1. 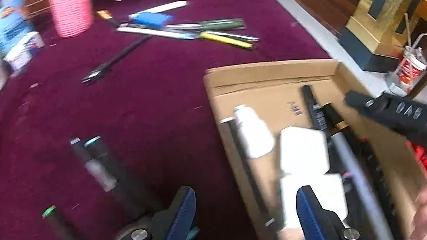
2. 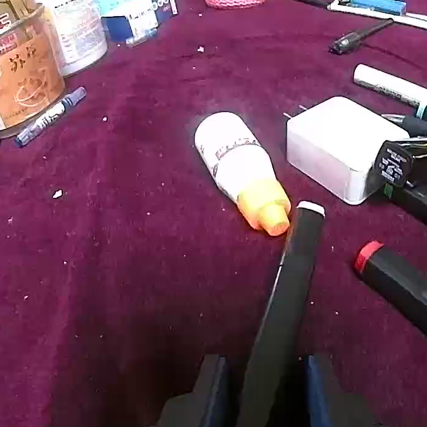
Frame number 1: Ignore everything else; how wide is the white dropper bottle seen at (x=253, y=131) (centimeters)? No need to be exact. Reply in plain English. To grasp the white dropper bottle seen at (x=253, y=131), the gripper must open about 3 centimeters.
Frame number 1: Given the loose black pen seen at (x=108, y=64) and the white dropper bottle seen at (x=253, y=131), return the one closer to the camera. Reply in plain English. Measured from the camera, the closer of the loose black pen seen at (x=108, y=64) and the white dropper bottle seen at (x=253, y=131) is the white dropper bottle.
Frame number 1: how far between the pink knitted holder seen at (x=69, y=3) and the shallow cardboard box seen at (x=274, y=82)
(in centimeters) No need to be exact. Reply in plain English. The straight-line distance between the pink knitted holder seen at (x=69, y=3) and the shallow cardboard box seen at (x=274, y=82) is 39 centimeters.
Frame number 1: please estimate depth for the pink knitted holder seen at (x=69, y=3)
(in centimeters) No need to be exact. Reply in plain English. The photo places the pink knitted holder seen at (x=69, y=3) at a depth of 26 centimeters.
